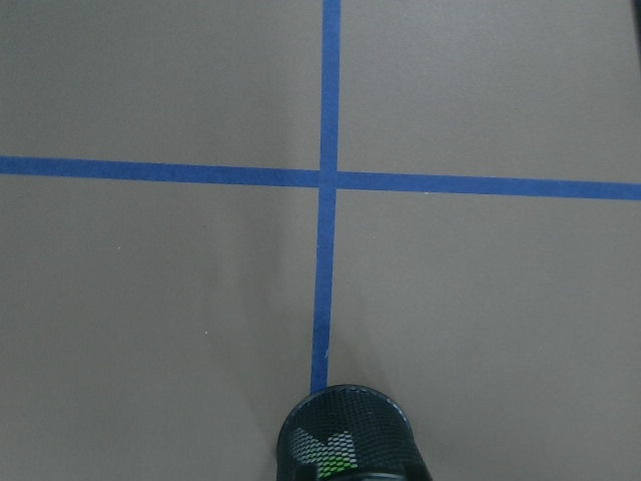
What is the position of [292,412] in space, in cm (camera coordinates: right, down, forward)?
(-1.7, 10.3, 27.4)

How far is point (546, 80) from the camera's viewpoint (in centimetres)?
26.7

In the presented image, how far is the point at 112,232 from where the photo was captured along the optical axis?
263 millimetres

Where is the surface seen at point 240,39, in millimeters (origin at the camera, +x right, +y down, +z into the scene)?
(-45, -111, 258)

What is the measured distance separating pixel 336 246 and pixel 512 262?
10.6 centimetres

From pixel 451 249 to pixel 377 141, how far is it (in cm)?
7.7

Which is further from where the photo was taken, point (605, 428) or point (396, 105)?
point (605, 428)

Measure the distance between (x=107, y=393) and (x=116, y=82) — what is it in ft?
0.586

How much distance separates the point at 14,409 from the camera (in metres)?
0.269

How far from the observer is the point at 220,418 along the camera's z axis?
27.5 centimetres

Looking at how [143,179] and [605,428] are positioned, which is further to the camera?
[605,428]

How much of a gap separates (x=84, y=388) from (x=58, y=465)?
50mm

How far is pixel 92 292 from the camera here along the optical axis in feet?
0.872

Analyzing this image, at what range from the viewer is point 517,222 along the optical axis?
0.899 ft

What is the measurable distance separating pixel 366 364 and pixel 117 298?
0.150 meters

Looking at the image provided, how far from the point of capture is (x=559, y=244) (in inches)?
10.88

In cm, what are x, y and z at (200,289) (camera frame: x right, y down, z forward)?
(-7.0, 2.9, 26.8)

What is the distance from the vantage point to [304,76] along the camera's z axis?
0.857ft

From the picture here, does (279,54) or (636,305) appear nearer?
(279,54)

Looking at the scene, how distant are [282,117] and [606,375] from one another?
0.824 ft

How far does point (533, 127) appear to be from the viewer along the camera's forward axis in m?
0.269
